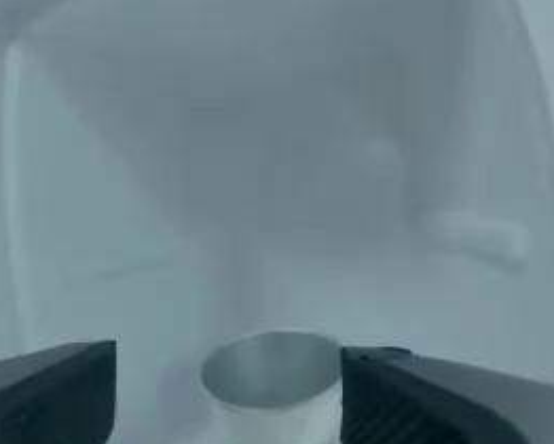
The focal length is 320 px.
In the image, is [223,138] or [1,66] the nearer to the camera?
[1,66]

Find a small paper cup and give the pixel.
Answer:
(280, 421)

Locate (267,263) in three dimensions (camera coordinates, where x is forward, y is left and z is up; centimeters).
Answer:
(29.0, 0.8, -3.8)

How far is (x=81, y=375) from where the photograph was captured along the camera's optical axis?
0.065m

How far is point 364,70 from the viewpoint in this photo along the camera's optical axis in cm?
24.4

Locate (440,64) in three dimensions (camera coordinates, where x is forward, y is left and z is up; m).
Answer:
(0.225, -0.133, 0.120)

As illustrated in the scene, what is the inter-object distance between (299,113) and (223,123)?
7.0 centimetres

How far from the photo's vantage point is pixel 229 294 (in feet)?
0.977

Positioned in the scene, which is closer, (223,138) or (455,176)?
(455,176)

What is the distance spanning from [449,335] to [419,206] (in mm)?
111

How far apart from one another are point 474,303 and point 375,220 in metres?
0.108

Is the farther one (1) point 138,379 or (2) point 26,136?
(1) point 138,379

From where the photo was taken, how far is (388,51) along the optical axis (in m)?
0.231

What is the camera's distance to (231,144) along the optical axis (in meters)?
0.281

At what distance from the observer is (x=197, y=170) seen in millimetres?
287

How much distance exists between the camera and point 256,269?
11.53 inches

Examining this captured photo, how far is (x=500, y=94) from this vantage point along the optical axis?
0.213 metres

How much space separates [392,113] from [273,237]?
5.79 inches
